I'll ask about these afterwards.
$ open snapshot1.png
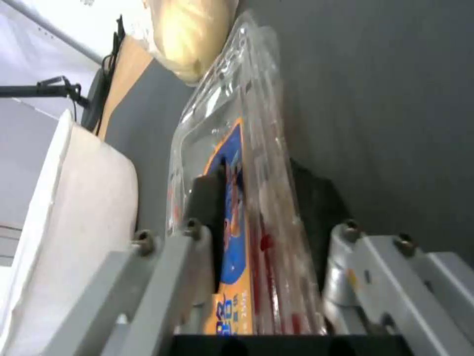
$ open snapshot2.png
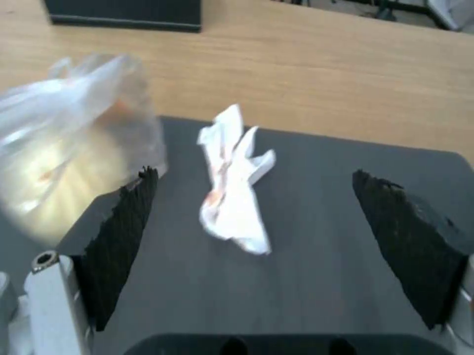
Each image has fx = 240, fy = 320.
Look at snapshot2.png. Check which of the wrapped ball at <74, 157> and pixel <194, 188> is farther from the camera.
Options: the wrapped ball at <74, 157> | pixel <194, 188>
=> pixel <194, 188>
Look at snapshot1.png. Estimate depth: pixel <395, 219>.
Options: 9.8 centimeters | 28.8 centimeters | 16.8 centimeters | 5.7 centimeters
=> 9.8 centimeters
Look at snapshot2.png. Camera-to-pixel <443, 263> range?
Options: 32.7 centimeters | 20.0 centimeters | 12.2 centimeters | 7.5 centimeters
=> 7.5 centimeters
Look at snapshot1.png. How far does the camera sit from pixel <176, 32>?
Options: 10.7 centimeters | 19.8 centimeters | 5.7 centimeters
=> 19.8 centimeters
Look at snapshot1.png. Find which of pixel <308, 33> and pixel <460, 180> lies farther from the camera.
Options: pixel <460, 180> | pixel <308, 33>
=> pixel <308, 33>
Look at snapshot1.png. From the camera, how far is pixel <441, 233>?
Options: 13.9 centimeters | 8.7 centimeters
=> 8.7 centimeters
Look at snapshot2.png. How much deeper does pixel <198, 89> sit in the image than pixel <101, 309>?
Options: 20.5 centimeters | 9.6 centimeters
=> 20.5 centimeters
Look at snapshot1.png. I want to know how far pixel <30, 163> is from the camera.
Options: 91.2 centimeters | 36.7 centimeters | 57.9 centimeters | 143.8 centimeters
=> 91.2 centimeters
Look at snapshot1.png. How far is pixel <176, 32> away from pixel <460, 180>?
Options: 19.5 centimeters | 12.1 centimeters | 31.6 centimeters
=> 19.5 centimeters
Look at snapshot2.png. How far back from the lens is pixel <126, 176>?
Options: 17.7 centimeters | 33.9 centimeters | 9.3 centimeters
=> 17.7 centimeters
